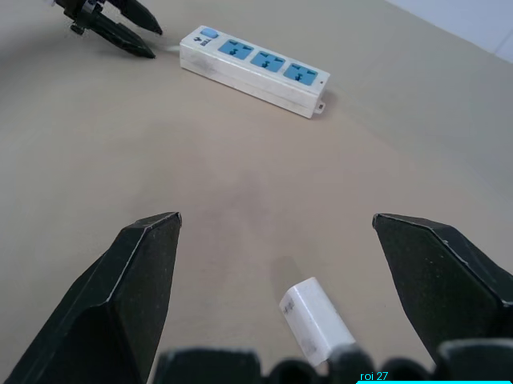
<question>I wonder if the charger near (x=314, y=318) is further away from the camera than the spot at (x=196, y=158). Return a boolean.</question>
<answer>False</answer>
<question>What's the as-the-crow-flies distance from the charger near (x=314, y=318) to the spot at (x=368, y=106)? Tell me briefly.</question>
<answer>Just about 29 cm.</answer>
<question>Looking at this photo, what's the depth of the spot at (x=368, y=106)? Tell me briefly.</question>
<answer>About 39 cm.</answer>
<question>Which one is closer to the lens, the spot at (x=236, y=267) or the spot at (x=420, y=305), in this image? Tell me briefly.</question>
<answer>The spot at (x=420, y=305) is closest.</answer>
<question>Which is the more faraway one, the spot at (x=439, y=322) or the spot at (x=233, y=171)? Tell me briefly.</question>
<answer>The more distant is the spot at (x=233, y=171).</answer>
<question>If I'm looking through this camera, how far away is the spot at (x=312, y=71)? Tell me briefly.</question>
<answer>Estimated at 36 cm.</answer>
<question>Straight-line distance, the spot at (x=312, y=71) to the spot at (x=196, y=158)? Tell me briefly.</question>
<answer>Estimated: 18 cm.</answer>
